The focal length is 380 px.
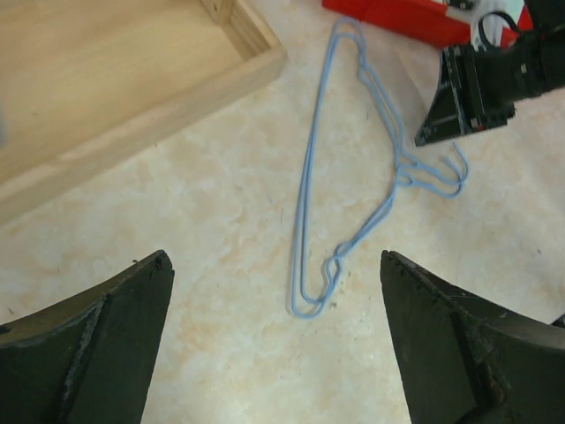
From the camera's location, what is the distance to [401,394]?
441 mm

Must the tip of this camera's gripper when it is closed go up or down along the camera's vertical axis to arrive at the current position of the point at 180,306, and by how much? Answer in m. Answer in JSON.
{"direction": "down", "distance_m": 0.081}

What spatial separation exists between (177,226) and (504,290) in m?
0.43

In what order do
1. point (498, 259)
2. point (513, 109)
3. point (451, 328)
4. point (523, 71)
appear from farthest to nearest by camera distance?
point (498, 259)
point (513, 109)
point (523, 71)
point (451, 328)

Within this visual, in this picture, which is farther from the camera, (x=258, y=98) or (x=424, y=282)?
(x=258, y=98)

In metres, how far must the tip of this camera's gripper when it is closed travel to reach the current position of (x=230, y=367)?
0.30

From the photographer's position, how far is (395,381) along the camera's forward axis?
0.44 metres

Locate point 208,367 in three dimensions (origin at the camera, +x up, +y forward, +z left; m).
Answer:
(-0.164, 0.398, 0.078)

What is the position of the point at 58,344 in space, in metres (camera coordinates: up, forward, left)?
(-0.025, 0.071, 0.043)

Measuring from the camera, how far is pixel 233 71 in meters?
0.43

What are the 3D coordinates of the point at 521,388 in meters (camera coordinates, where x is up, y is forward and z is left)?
(-0.029, 0.064, -0.040)

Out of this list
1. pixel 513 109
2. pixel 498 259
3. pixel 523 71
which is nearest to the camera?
pixel 523 71

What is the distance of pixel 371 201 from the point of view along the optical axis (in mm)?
489

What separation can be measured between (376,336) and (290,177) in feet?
0.70

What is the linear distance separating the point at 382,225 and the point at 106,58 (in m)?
0.39

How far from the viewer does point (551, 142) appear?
0.59m

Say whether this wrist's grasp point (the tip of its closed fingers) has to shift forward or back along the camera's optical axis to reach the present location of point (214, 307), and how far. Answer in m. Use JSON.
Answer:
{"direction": "forward", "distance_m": 0.265}

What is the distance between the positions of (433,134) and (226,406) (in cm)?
39.3

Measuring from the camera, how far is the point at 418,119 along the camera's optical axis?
537mm

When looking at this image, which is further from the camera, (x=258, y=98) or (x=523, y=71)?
(x=258, y=98)

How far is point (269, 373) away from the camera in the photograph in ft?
1.35

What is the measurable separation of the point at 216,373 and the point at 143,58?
0.37 meters

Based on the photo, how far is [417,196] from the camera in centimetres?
50.7

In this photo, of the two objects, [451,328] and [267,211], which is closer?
[451,328]

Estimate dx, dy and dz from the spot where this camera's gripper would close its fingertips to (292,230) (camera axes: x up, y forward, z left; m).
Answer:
(-0.003, 0.306, -0.015)

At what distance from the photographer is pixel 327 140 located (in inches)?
19.49

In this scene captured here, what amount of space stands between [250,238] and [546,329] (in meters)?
0.38
